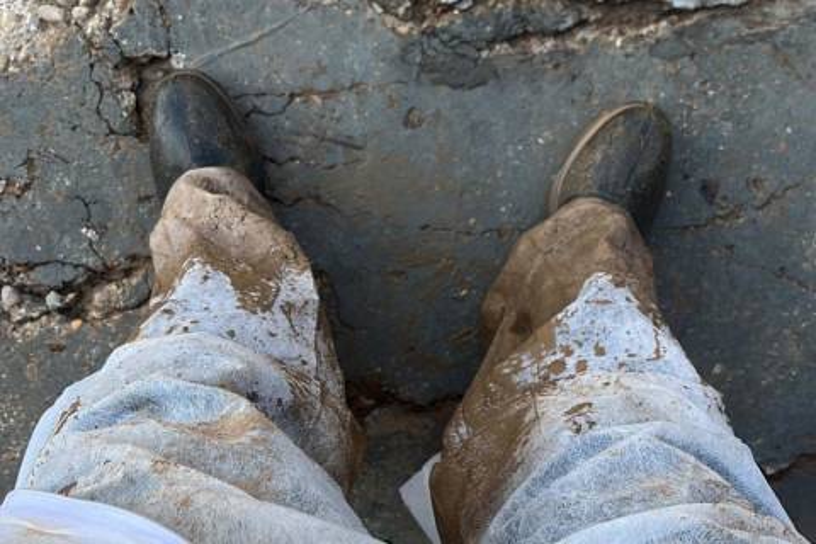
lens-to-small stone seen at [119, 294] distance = 1.3 meters
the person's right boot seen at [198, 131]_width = 0.1 meters
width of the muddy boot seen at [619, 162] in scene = 0.1 meters
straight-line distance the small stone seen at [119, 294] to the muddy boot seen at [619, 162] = 0.5 meters
